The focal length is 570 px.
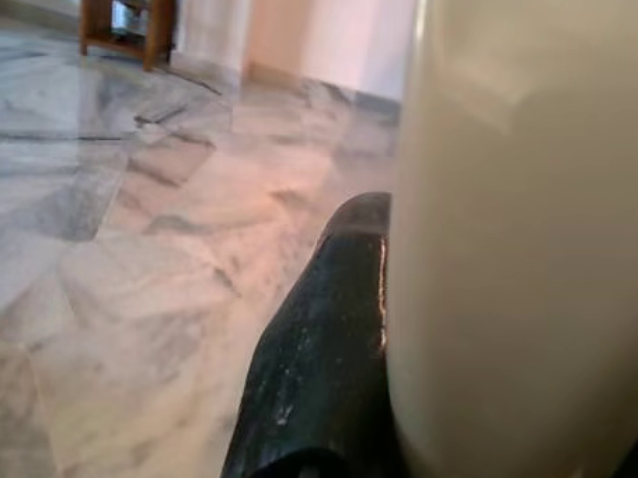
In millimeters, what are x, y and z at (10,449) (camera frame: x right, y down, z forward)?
(-490, 333, 982)

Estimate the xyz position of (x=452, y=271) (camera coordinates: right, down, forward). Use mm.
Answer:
(14, 3, 60)

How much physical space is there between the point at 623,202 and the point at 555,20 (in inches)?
0.71

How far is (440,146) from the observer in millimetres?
57

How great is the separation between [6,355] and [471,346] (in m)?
1.227

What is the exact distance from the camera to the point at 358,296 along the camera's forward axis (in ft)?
0.218

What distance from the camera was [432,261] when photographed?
0.201 ft

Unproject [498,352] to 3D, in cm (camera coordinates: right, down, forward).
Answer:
(1.9, 1.2, 6.1)

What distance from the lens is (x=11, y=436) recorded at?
39.30 inches

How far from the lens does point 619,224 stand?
0.052m

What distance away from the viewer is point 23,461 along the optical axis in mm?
969

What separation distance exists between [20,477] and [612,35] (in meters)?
1.096

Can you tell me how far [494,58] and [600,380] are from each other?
0.036 m

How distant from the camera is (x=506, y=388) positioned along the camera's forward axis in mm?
62

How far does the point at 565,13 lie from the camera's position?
4.8 centimetres

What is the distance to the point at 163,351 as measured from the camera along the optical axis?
1.202 metres

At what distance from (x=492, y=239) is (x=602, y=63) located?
0.020 m
